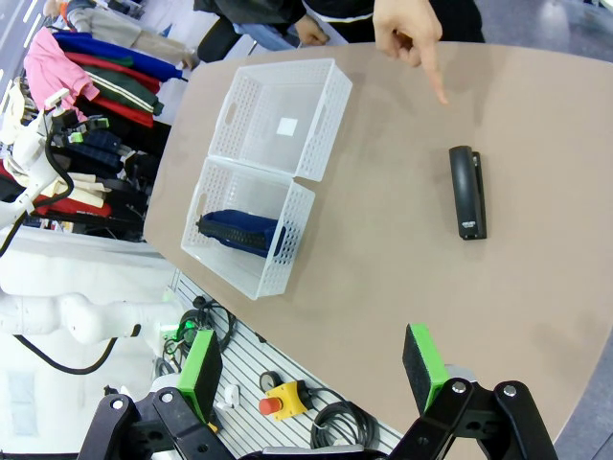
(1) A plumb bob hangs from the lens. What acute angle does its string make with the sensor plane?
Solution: 49 deg
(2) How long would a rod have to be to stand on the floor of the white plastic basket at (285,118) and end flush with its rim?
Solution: 72 mm
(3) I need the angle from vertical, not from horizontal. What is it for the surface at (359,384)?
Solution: 90 deg
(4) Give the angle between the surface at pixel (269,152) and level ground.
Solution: 0 deg
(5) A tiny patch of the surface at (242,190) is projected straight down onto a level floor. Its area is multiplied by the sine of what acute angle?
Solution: 88 deg
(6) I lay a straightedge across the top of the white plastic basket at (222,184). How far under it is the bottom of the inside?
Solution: 71 mm
